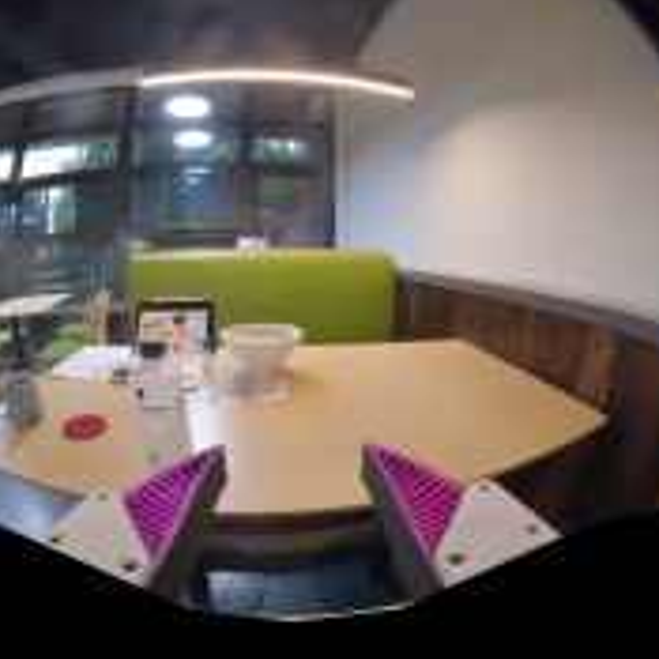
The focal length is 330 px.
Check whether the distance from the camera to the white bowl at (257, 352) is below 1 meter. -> yes
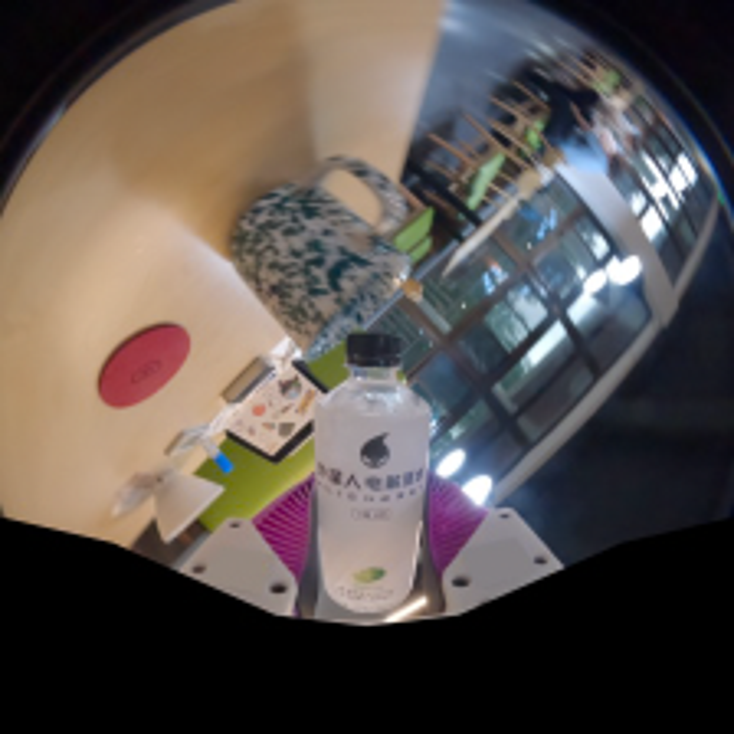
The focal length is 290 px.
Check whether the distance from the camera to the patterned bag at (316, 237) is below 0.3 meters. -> yes
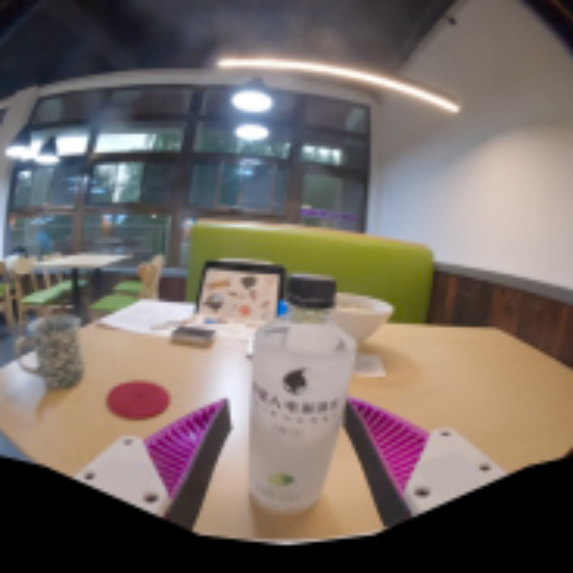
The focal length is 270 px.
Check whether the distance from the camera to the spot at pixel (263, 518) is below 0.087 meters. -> no
